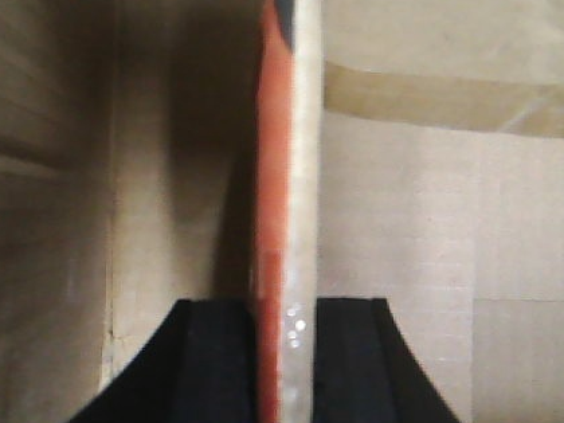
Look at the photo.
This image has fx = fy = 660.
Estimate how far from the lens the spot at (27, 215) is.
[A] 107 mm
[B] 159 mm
B
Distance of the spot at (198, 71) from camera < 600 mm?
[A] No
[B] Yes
B
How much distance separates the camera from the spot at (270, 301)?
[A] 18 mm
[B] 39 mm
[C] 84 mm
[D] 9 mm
C
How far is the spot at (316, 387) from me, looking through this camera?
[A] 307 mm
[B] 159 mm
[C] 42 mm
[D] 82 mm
D
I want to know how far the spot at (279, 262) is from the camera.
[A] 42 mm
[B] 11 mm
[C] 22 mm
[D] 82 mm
D
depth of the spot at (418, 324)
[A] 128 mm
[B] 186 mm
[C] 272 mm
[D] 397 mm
C
